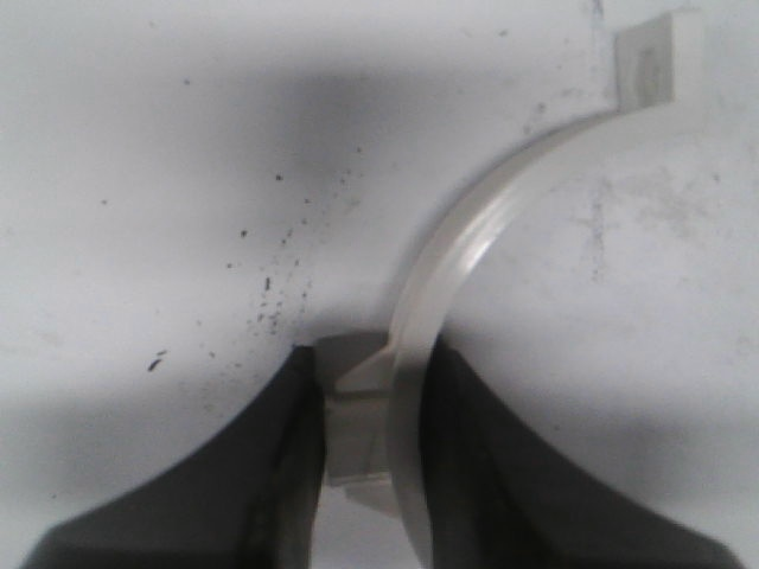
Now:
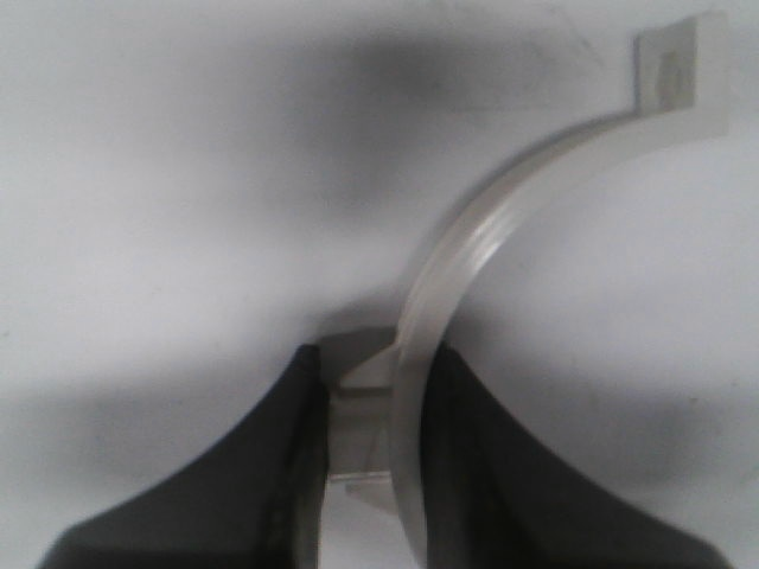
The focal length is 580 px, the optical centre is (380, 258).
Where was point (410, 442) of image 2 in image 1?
moved
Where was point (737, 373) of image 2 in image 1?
out of view
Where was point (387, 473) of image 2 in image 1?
moved
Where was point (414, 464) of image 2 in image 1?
moved
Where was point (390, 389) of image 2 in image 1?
moved
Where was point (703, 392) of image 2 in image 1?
out of view
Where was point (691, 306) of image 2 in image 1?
out of view
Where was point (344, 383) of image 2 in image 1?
moved
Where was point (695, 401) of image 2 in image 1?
out of view
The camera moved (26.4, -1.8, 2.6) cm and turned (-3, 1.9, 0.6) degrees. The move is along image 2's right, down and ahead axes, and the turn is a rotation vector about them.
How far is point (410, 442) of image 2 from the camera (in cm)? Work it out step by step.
Same point in image 1: it moved, so can't triangulate
Depth ≈ 11.7 cm
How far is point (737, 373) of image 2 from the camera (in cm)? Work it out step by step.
Same point in image 1: out of view, so can't triangulate
Depth ≈ 13.0 cm
